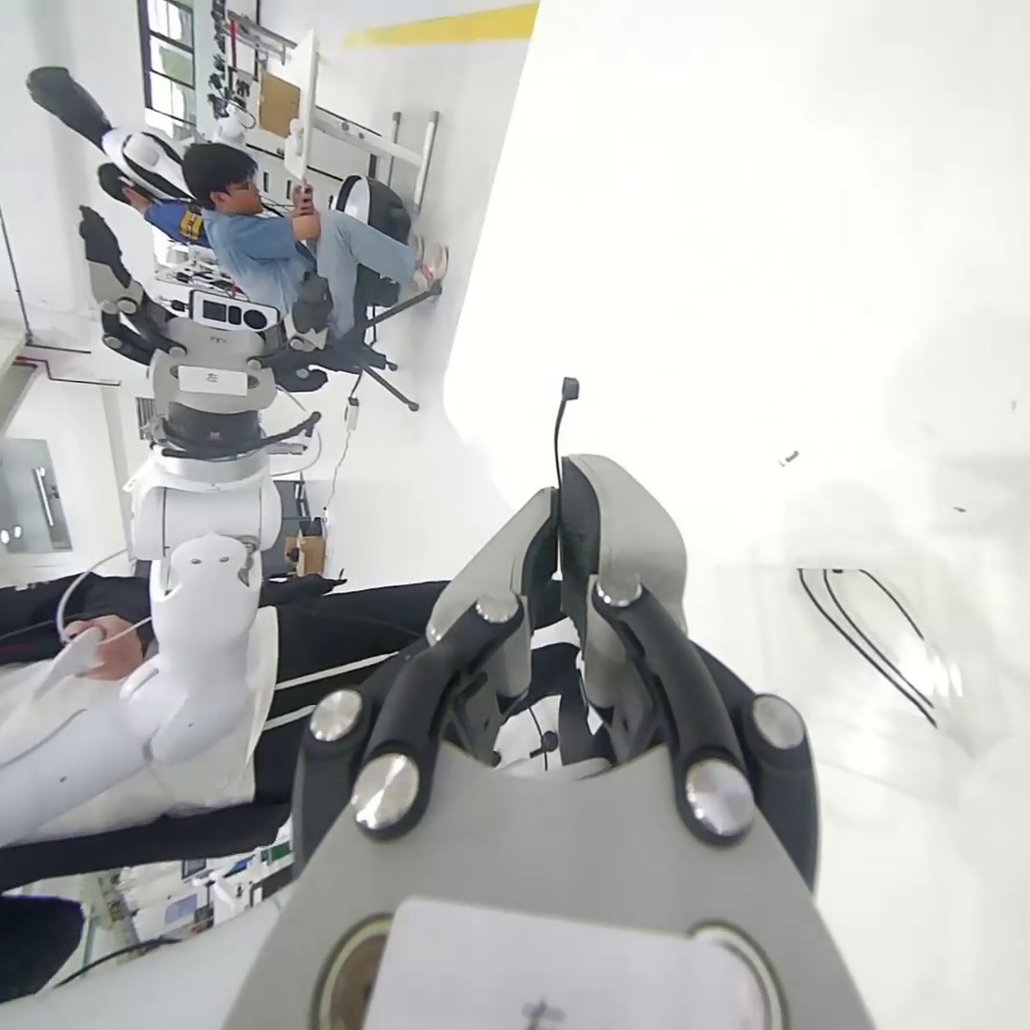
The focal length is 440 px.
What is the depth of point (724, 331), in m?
0.28
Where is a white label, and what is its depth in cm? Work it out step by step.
Pixel: (569, 966)
Edges: (380, 967), (767, 967)
Size in pixels = 767 - 380 = 387 px
Actual size ≈ 3.9 cm
Depth = focal length * actual size / size in pixels = 440 * 3.9 / 387 = 4.4 cm
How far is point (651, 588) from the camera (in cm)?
9.5
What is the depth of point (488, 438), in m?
0.53
